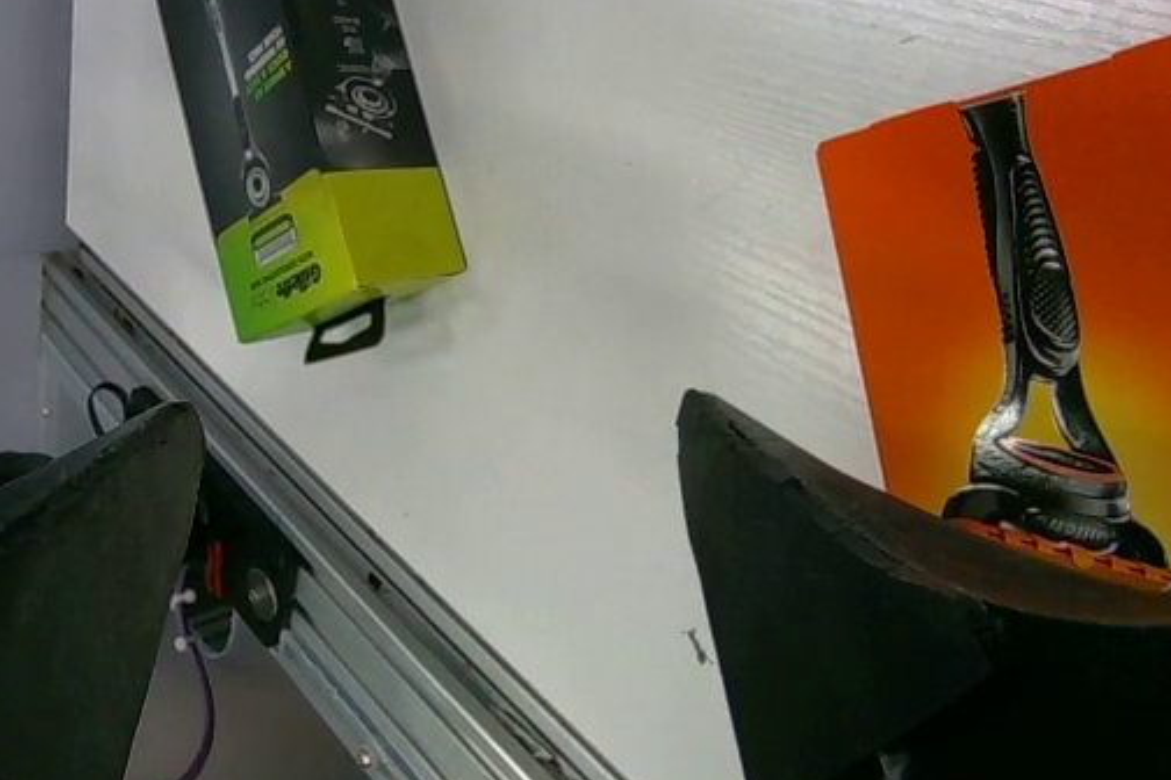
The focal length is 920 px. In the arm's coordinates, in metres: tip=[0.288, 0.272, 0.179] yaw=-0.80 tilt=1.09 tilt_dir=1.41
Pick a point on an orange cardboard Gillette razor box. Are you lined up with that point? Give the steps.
Orange cardboard Gillette razor box: at (1018, 226)
Where the gripper would land if lowered vertically: (866, 333)
Offset right in the picture ≈ 0.045 m
Offset up in the picture ≈ 0.029 m
Picture right, in the arm's axes = (cos(yaw), sin(yaw)) = (cos(-0.80), sin(-0.80)) = (0.697, -0.717)
Picture up, in the arm's axes = (-sin(yaw), cos(yaw)) = (0.717, 0.697)
Move = offset right × picture right + offset up × picture up = 0.045 × (0.697, -0.717) + 0.029 × (0.717, 0.697) = (0.052, -0.012) m
Target = tip + move = (0.288, 0.272) + (0.052, -0.012) = (0.340, 0.260) m
Length of the move = √(0.052² + (-0.012)²) = 0.053 m
Lined up (within 0.02 m)? 0.053 ≥ 0.02, so no
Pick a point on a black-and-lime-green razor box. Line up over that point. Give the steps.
Black-and-lime-green razor box: at (317, 163)
Where the gripper would land if lowered vertically: (866, 333)
Offset right in the picture ≈ -0.174 m
Offset up in the picture ≈ 0.053 m
Picture right, in the arm's axes = (cos(yaw), sin(yaw)) = (cos(-0.80), sin(-0.80)) = (0.697, -0.717)
Picture up, in the arm's axes = (-sin(yaw), cos(yaw)) = (0.717, 0.697)
Move = offset right × picture right + offset up × picture up = -0.174 × (0.697, -0.717) + 0.053 × (0.717, 0.697) = (-0.083, 0.162) m
Target = tip + move = (0.288, 0.272) + (-0.083, 0.162) = (0.205, 0.434) m
Length of the move = √((-0.083)² + 0.162²) = 0.182 m
Lined up before the move (within 0.02 m)? 0.182 ≥ 0.02, so no
